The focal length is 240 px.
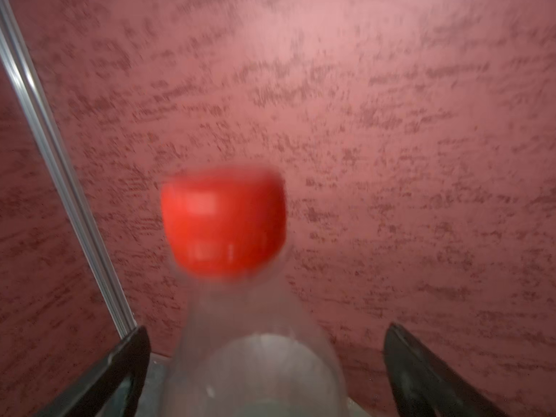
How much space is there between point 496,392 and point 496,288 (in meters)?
0.20

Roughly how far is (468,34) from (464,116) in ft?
0.25

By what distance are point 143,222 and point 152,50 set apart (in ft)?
1.06

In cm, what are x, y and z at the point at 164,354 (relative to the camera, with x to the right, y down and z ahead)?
(-33.6, 40.2, 70.8)

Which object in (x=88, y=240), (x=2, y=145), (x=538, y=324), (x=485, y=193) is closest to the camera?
(x=485, y=193)

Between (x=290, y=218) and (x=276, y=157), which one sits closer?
(x=276, y=157)

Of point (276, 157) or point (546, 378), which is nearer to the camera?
point (276, 157)

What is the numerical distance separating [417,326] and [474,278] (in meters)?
0.12

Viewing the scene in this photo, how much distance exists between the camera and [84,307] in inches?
23.17

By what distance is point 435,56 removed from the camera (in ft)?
0.89

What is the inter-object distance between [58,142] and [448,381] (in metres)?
0.70

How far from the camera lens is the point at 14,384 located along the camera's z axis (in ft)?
1.52

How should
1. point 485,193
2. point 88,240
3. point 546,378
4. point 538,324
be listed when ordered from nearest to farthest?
point 485,193, point 538,324, point 546,378, point 88,240

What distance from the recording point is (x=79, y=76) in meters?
0.42

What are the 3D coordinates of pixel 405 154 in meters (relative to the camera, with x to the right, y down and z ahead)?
(0.162, -0.065, 0.319)

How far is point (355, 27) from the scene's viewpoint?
27.9 cm

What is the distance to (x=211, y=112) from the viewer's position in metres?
0.37

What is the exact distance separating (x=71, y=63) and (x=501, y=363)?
2.818ft

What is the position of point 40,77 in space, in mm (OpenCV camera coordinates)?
(-476, -244, 447)

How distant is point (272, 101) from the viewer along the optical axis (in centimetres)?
33.6

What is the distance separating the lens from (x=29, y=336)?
483 mm

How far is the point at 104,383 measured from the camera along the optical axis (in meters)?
0.07
